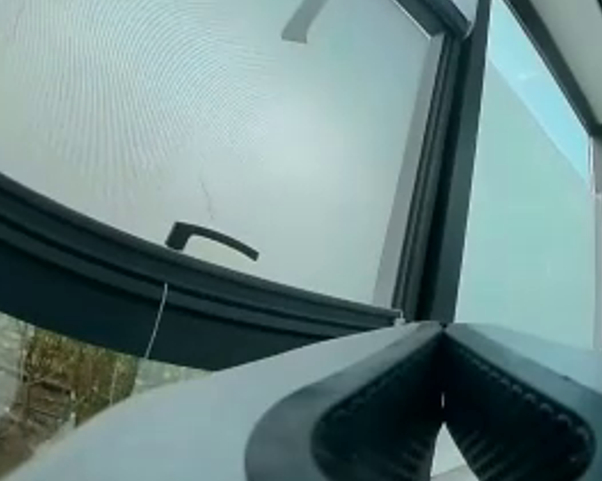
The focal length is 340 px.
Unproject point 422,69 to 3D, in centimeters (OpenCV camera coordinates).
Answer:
(28.2, -42.2, 74.9)

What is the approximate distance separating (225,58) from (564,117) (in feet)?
5.651

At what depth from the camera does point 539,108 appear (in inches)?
45.33

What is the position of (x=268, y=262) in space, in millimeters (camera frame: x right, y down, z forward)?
(-49, 33, 565)

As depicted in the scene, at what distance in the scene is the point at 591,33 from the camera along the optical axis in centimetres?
104.9

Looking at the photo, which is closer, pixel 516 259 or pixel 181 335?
pixel 181 335

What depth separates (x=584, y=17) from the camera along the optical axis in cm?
99.1

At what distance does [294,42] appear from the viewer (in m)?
0.568

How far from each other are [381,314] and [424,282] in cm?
10.7

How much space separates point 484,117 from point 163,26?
34.12 inches

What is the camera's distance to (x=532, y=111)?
109.3cm

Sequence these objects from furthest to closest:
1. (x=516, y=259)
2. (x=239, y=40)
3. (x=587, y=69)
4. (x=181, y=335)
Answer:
(x=587, y=69)
(x=516, y=259)
(x=239, y=40)
(x=181, y=335)

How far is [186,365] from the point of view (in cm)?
43.9

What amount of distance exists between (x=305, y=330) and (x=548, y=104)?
149.6 cm

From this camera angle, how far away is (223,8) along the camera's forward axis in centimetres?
49.9

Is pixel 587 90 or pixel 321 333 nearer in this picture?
pixel 321 333

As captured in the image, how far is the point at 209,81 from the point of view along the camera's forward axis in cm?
50.2

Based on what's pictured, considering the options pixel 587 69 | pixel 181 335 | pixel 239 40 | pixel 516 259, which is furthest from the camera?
pixel 587 69

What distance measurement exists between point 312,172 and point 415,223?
218 mm

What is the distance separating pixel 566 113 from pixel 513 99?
76.0cm

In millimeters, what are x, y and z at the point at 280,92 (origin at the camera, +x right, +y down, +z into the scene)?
(-45, -242, 563)

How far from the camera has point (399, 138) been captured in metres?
0.713

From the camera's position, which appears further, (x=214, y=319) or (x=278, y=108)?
(x=278, y=108)
